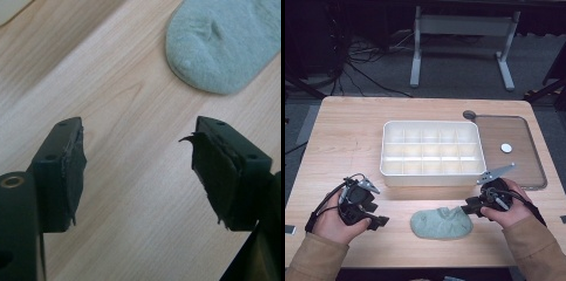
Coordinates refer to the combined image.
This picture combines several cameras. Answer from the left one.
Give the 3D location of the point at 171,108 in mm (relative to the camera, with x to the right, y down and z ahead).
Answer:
(21, -22, 180)

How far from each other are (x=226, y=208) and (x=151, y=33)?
14.3cm

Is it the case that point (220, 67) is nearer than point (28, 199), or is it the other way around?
point (28, 199)

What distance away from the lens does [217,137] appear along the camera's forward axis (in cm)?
9.5

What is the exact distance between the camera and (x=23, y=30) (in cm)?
16.2

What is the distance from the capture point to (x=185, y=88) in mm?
186

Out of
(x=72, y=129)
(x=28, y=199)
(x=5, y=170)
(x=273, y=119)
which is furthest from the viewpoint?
(x=273, y=119)

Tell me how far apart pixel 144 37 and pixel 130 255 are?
0.148 m

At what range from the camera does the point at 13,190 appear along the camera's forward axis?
0.069m

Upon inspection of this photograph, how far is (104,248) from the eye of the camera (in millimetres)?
156

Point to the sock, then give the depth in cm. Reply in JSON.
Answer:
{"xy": [234, 40], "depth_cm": 18.8}

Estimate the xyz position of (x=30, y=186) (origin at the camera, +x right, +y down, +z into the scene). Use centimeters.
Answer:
(-3.2, 1.3, 7.1)

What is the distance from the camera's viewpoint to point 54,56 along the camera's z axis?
0.164 metres

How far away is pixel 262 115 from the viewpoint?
0.199 meters

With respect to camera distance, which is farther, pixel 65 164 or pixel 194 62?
pixel 194 62

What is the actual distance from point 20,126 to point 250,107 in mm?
163

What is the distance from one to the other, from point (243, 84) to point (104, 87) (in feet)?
0.336

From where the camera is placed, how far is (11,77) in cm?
15.5
